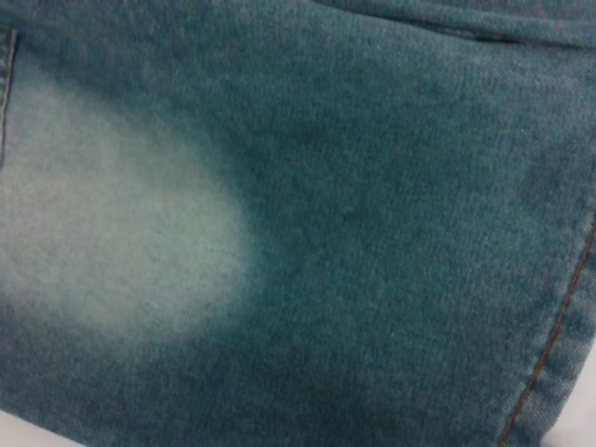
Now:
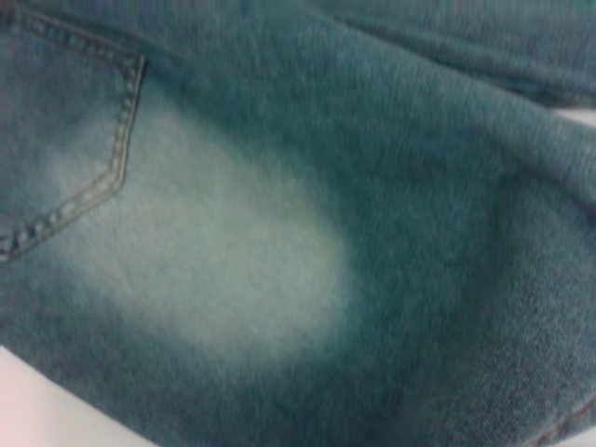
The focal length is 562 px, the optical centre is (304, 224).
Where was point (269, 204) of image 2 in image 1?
[161, 173]
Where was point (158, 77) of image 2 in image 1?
[33, 51]
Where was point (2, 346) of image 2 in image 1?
out of view
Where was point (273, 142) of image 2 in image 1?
[160, 109]
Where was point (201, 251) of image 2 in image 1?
[92, 230]
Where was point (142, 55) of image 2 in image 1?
[13, 29]
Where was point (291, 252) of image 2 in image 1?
[187, 221]
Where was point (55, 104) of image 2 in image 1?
out of view
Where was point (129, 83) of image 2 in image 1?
[2, 60]
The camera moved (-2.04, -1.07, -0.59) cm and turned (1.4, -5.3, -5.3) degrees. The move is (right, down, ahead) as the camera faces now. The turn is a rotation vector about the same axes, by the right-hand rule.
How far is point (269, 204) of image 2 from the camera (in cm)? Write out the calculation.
Same point in image 1: (161, 173)
Lens distortion: small
Corrected for the turn = (161, 173) rotated by (-1.4, 5.3, 5.3) degrees = (220, 177)
Shift in x = 220 − 269 = -49 px
Pixels from centre = 220 − 304 = -84 px
Depth = (focal length × move right − pixels from centre × move ahead) / shift = (562 × (-2.04) − (-84) × (-0.59)) / (-49) = (-1146.48 − 49.56) / (-49) = -1196.04 / (-49) = 24.4 cm
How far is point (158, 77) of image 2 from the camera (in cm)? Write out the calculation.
Same point in image 1: (33, 51)
Lens distortion: small
Corrected for the turn = (33, 51) rotated by (-1.4, 5.3, 5.3) degrees = (112, 51)
Shift in x = 112 − 158 = -46 px
Pixels from centre = 112 − 304 = -192 px
Depth = (focal length × move right − pixels from centre × move ahead) / shift = (562 × (-2.04) − (-192) × (-0.59)) / (-46) = (-1146.48 − 113.28) / (-46) = -1259.76 / (-46) = 27.4 cm
